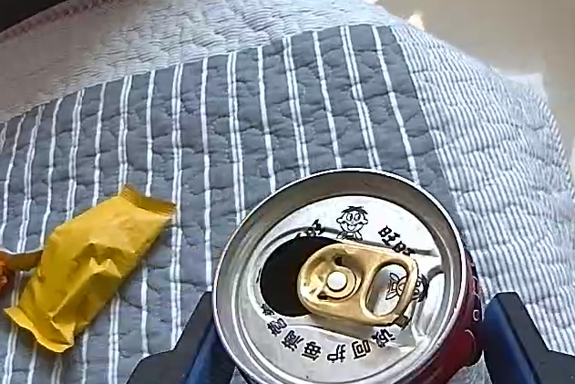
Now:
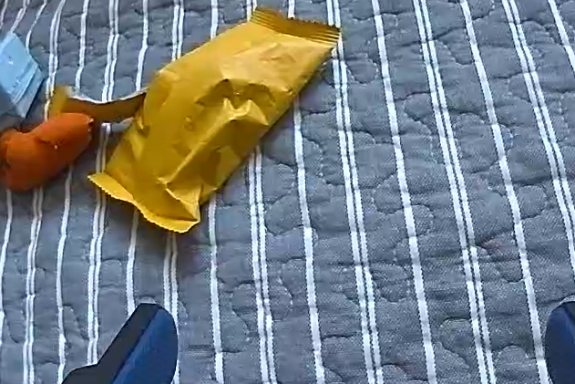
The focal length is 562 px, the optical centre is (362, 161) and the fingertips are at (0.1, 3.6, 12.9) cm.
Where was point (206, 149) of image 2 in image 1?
[78, 294]
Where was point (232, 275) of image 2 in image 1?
out of view
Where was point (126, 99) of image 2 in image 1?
[31, 253]
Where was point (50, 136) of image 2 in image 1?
out of view
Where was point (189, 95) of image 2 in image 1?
[68, 254]
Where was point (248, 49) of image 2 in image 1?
[111, 220]
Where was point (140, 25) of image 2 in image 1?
[46, 194]
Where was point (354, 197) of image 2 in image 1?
[176, 332]
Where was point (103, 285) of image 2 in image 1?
out of view
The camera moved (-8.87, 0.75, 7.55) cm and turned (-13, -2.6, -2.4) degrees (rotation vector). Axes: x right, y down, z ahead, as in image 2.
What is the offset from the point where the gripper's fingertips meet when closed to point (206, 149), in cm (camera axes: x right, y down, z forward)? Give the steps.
Match in image 1: (78, 294)
Lens distortion: too large to triangulate
Depth ≈ 23.9 cm
Right of the camera ≈ -6.8 cm
Down from the camera ≈ -0.5 cm
Offset = (right, down, depth) - fingertips = (-6.8, -0.5, 23.9) - (0.1, 3.6, 12.9) = (-6.9, -4.1, 11.0) cm
Would closing now pinch that exact spot? no
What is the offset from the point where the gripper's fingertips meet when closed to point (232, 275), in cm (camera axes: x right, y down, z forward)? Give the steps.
Match in image 1: out of view, so can't triangulate
Depth ≈ 23.1 cm
Right of the camera ≈ -5.5 cm
Down from the camera ≈ 4.8 cm
Offset = (right, down, depth) - fingertips = (-5.5, 4.8, 23.1) - (0.1, 3.6, 12.9) = (-5.6, 1.2, 10.2) cm
Would closing now pinch that exact spot? no
